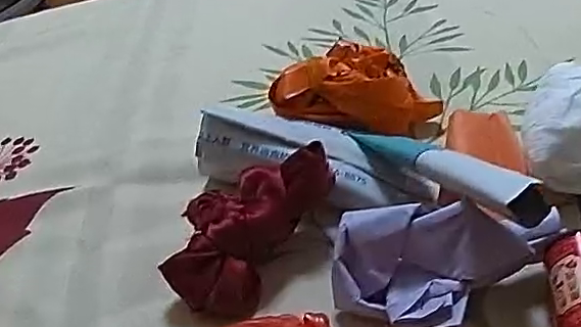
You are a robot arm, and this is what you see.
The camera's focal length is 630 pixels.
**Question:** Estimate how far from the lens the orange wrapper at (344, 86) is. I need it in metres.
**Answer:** 0.23 m

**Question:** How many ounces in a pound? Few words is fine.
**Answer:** 16 ounces

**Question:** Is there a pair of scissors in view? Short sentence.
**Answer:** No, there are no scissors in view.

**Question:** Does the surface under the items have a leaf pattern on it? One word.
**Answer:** Yes

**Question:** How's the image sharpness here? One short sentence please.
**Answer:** It's a bit soft and grainy, with fine detail smeared.

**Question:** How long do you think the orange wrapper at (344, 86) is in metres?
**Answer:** 0.07 m

